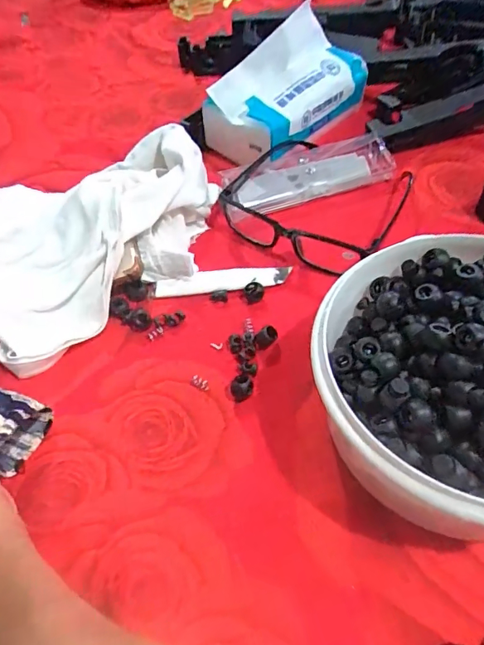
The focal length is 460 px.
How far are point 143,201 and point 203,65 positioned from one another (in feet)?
1.08

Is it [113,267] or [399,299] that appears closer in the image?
[399,299]

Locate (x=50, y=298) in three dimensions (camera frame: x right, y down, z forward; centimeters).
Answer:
(-13.8, -1.8, 33.5)

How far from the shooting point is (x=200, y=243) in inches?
16.21

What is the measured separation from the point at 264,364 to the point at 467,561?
0.16 meters

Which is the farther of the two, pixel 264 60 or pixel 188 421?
pixel 264 60

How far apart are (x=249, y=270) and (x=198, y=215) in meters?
0.08

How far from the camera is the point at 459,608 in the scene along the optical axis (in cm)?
22.8

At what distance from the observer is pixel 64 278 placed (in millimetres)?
343

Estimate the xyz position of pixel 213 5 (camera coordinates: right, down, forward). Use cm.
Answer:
(-4.9, -53.9, 79.1)

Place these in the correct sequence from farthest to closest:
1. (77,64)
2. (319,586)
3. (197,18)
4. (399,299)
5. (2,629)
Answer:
(197,18) > (77,64) > (399,299) > (319,586) > (2,629)

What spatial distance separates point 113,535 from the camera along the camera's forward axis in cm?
25.7

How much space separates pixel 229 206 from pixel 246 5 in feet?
1.93

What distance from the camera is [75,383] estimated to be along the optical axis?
1.068 feet

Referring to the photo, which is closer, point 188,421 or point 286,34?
point 188,421

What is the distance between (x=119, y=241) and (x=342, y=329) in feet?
0.59

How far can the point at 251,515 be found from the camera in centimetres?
26.1

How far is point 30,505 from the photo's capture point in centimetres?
27.0

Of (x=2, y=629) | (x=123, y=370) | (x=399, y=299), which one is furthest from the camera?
(x=123, y=370)

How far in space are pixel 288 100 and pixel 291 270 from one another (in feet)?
0.60

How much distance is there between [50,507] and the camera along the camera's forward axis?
0.27m

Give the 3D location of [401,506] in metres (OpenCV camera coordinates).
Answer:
(0.085, 0.098, 0.246)

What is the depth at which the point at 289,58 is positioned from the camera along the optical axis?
0.46 meters
